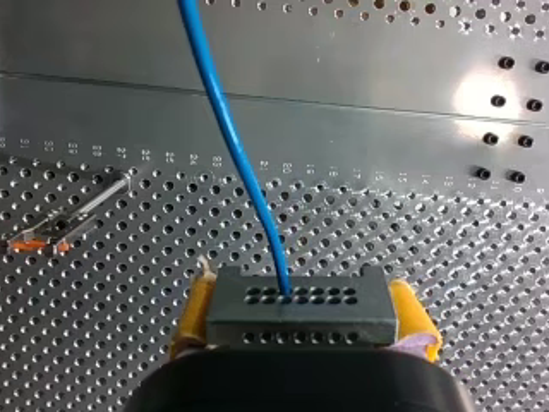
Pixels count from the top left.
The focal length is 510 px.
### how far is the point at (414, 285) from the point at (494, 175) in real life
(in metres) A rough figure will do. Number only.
0.12

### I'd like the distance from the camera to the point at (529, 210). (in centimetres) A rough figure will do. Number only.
45

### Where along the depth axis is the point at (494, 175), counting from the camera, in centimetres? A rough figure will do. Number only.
44

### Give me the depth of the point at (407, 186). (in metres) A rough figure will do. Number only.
0.44

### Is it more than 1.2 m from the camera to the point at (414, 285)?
no

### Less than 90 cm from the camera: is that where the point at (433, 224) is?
yes

